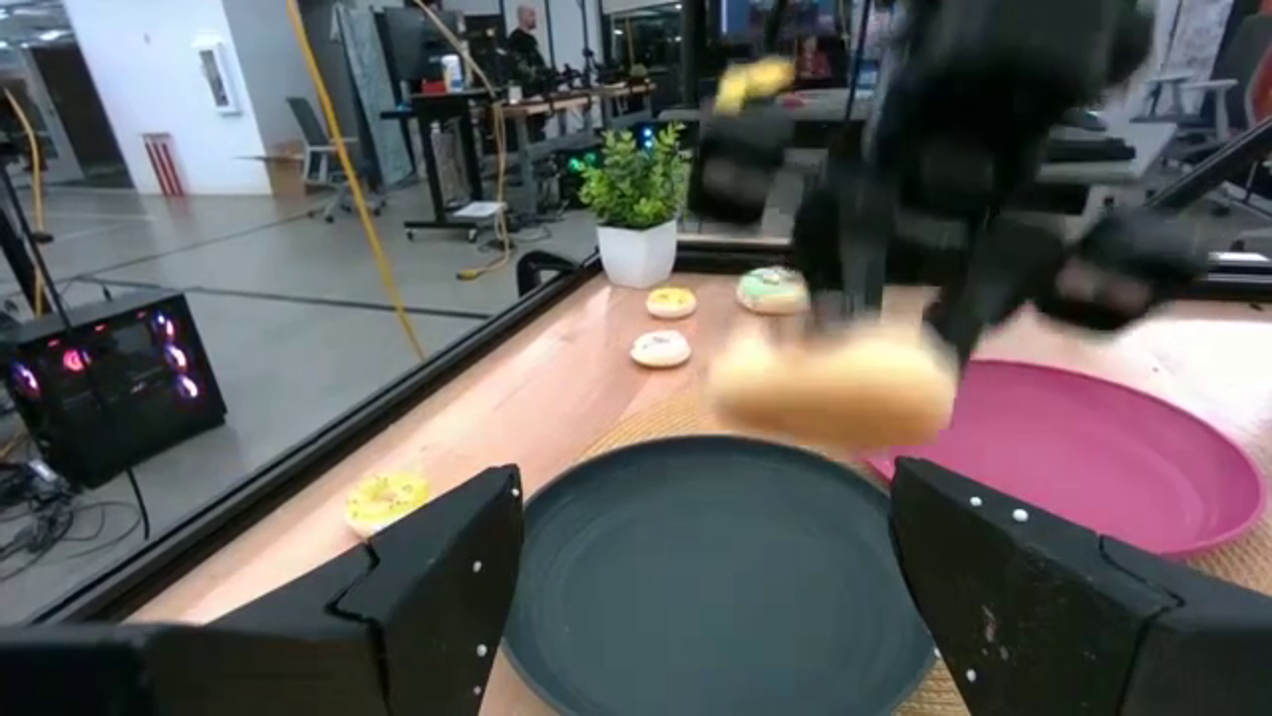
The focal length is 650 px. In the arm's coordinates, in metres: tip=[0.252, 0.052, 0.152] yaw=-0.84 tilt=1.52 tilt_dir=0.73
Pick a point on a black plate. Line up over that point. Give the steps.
Black plate: at (694, 577)
Where the gripper would land: below the image
Offset right in the image ≈ 0.009 m
Offset up in the image ≈ 0.146 m
Image right, in the arm's axes = (cos(yaw), sin(yaw)) = (cos(-0.84), sin(-0.84)) = (0.667, -0.745)
Image up, in the arm's axes = (-sin(yaw), cos(yaw)) = (0.745, 0.667)
Move = offset right × image right + offset up × image up = 0.009 × (0.667, -0.745) + 0.146 × (0.745, 0.667) = (0.115, 0.091) m
Goal = tip + move = (0.252, 0.052) + (0.115, 0.091) = (0.367, 0.143) m
Distance to move = √(0.115² + 0.091²) = 0.147 m
Lined up before moving (within 0.02 m)? 0.147 ≥ 0.02, so no
